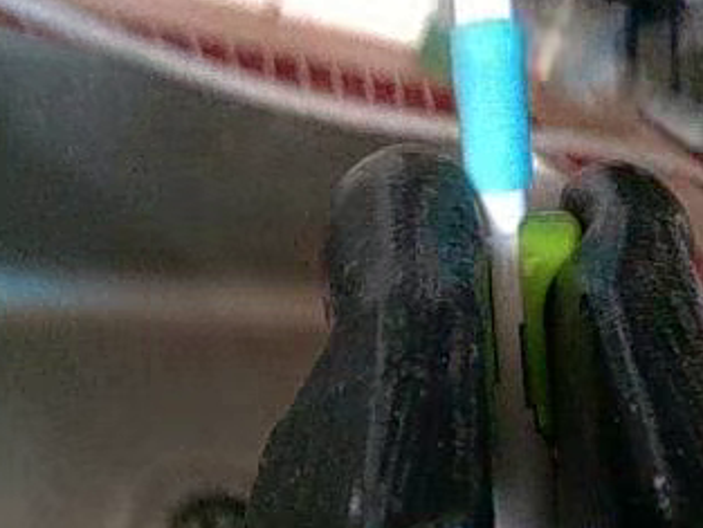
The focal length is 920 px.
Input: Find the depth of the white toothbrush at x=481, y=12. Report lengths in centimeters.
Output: 10.2 centimeters
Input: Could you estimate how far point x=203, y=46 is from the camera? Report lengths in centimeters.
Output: 44.7 centimeters
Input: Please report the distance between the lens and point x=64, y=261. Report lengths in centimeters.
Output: 47.4 centimeters
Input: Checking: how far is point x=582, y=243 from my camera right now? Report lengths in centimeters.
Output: 8.5 centimeters
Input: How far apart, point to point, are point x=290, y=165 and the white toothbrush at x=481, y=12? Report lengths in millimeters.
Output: 385 millimeters
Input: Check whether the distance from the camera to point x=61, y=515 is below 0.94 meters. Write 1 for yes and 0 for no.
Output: 1
